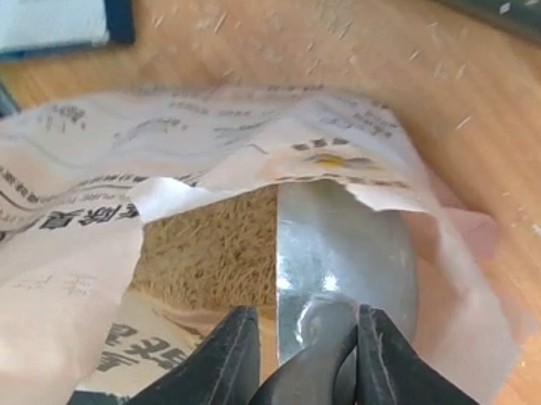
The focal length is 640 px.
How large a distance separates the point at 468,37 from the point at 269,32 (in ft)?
0.366

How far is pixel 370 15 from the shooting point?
14.07 inches

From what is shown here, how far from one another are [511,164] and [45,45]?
27.0 cm

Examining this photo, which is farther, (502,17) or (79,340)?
(502,17)

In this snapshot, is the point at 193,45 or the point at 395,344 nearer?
the point at 395,344

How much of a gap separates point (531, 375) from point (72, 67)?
13.18 inches

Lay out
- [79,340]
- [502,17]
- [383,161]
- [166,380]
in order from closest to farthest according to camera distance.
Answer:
1. [166,380]
2. [79,340]
3. [383,161]
4. [502,17]

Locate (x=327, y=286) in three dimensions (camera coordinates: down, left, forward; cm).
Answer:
(2.1, -1.4, 15.8)

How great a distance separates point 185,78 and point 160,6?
44mm

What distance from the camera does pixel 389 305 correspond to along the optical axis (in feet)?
0.527

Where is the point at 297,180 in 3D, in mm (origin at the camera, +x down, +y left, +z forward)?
(-6, -7, 174)

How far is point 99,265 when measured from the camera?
14.4 centimetres

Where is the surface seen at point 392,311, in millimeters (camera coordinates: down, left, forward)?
(28, -31, 160)

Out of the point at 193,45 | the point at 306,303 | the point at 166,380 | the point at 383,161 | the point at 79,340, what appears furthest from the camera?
the point at 193,45

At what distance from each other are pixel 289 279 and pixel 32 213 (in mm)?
73

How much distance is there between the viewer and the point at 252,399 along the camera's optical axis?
0.108 meters

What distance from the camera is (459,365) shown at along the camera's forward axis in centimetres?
18.5

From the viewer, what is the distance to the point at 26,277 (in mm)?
137

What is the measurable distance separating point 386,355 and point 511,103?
273 mm

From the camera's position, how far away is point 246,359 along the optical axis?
117 mm

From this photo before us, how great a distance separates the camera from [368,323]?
12.5 cm

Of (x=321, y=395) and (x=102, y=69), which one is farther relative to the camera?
(x=102, y=69)

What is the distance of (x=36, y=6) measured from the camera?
1.224 ft
